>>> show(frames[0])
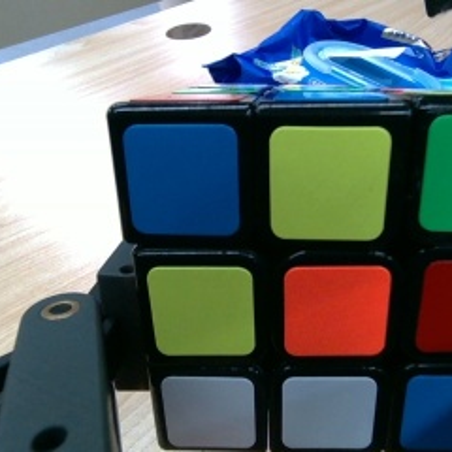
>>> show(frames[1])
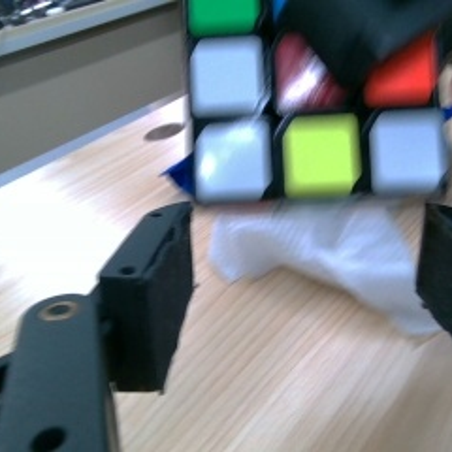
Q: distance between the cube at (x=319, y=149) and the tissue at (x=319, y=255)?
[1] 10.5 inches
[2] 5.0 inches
[2] 5.0 inches
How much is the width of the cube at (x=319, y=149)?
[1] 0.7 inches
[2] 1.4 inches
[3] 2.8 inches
[1] 0.7 inches
